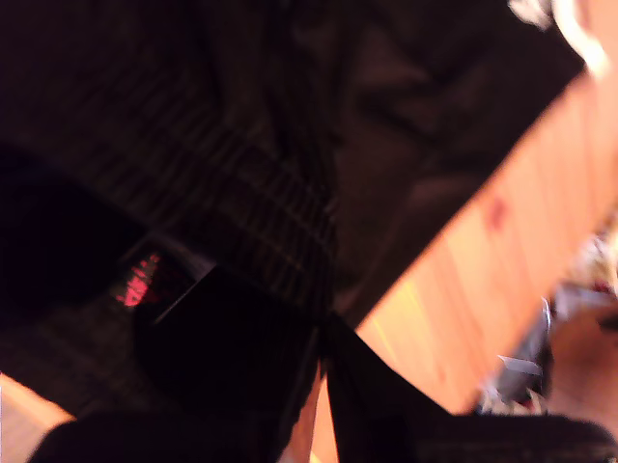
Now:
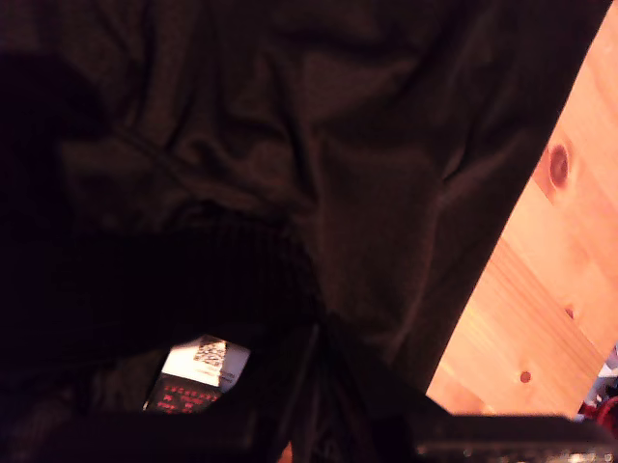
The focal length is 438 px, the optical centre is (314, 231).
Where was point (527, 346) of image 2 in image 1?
[448, 351]
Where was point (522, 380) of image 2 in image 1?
[440, 378]
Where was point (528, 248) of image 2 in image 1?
[466, 272]
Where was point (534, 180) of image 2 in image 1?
[481, 220]
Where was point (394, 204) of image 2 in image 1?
[390, 211]
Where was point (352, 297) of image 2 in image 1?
[344, 279]
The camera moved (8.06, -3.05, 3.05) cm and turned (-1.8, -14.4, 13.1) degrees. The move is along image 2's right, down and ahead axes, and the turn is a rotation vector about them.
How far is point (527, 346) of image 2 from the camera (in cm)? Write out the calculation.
In image 1: (448, 351)
Lens distortion: small
Without the rotation = (448, 351) rotated by (1.8, 14.4, -13.1) degrees = (605, 300)
Parallax in x = 605 − 527 = 78 px
Pixels from centre = 605 − 314 = 291 px
Depth = (focal length × move right − pixels from centre × move ahead) ÷ parallax = (438 × 8.06 − 291 × 3.05) ÷ 78 = (3530.28 − 887.55) ÷ 78 = 2642.73 ÷ 78 = 33.9 cm
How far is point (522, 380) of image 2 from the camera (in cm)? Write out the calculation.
In image 1: (440, 378)
Lens distortion: small
Without the rotation = (440, 378) rotated by (1.8, 14.4, -13.1) degrees = (602, 331)
Parallax in x = 602 − 522 = 80 px
Pixels from centre = 602 − 314 = 288 px
Depth = (focal length × move right − pixels from centre × move ahead) ÷ parallax = (438 × 8.06 − 288 × 3.05) ÷ 80 = (3530.28 − 878.4) ÷ 80 = 2651.88 ÷ 80 = 33.1 cm
